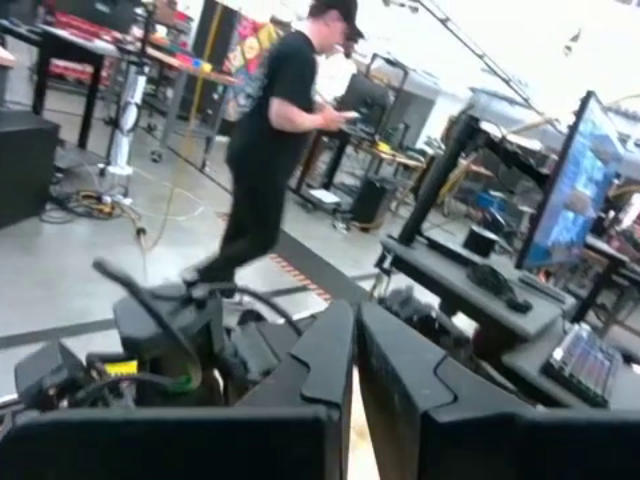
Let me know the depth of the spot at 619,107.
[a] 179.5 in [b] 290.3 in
[a] 179.5 in
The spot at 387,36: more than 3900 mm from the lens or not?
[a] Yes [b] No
[a] Yes
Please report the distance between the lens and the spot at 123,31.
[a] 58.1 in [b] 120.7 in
[b] 120.7 in
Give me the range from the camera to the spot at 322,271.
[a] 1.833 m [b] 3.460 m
[b] 3.460 m
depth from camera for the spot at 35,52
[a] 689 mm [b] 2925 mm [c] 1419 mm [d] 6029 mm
[b] 2925 mm
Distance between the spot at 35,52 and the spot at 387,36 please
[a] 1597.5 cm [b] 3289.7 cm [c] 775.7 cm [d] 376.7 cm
[d] 376.7 cm
